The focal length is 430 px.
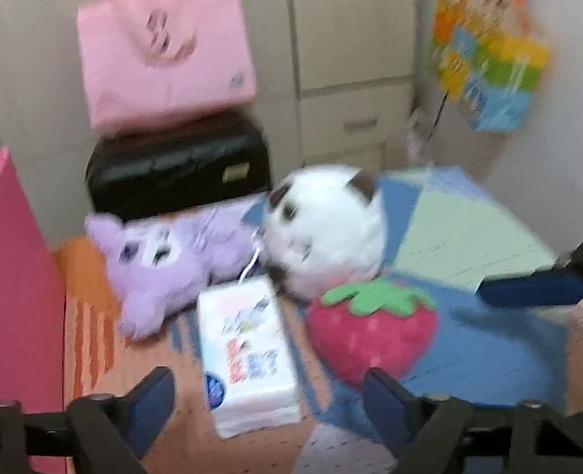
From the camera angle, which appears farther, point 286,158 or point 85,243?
point 286,158

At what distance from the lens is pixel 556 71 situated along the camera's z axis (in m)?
0.63

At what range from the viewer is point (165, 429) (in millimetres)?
187

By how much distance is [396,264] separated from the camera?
0.28 metres

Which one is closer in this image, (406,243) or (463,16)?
(406,243)

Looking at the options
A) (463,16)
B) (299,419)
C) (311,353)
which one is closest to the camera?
(299,419)

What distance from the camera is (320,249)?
8.48 inches

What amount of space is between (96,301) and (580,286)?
271 millimetres

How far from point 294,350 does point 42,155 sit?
841 millimetres

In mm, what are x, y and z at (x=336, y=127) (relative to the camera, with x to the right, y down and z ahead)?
(116, -280, 1087)

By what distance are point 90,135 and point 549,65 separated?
92.0cm

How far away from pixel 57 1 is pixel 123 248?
0.72 m

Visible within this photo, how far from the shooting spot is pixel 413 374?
20.7cm

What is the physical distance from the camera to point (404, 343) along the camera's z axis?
7.47 inches

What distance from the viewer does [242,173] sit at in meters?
0.79

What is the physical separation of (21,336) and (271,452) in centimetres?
12.6

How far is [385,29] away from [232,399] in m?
1.02

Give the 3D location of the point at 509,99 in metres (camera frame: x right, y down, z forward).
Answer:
(0.394, -0.255, 0.691)

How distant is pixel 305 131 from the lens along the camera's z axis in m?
1.06

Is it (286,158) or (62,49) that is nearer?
(62,49)

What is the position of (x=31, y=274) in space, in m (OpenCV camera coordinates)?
(-0.140, 0.018, 0.205)

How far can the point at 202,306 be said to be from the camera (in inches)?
8.89

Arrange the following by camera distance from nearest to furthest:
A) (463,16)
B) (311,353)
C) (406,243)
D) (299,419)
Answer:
1. (299,419)
2. (311,353)
3. (406,243)
4. (463,16)
